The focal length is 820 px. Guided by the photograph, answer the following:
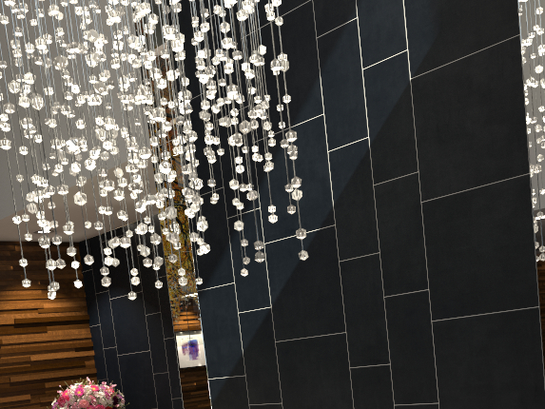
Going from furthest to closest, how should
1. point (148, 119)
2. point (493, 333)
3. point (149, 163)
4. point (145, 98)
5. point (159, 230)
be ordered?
point (159, 230) > point (149, 163) > point (148, 119) > point (493, 333) > point (145, 98)

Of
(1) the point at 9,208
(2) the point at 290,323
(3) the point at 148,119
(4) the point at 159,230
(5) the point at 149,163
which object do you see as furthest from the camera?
(4) the point at 159,230

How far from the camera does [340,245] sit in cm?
442

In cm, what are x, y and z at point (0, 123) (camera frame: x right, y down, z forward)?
(-111, -31, 362)

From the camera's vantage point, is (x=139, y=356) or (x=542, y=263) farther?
(x=139, y=356)

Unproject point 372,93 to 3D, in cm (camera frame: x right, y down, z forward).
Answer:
(48, -51, 433)

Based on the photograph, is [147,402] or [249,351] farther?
[147,402]

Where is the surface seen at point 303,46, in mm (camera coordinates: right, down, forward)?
(163, -775, 4688)

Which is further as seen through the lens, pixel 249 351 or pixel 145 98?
pixel 249 351

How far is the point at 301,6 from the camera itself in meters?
4.71

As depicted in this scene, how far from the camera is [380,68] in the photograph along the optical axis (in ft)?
14.1

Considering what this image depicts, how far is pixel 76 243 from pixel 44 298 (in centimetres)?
71

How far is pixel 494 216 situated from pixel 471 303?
0.39 metres

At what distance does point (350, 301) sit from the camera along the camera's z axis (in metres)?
4.35

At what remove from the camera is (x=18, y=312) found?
321 inches

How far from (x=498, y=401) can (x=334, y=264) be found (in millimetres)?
1196

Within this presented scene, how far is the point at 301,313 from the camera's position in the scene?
4.61 m

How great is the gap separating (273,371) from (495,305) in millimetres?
1514

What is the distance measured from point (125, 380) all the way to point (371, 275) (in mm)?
4593

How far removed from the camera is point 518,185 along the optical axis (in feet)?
12.1

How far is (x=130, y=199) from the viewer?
7.05 metres

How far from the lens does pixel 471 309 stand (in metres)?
3.82

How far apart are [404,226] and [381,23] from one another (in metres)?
0.94
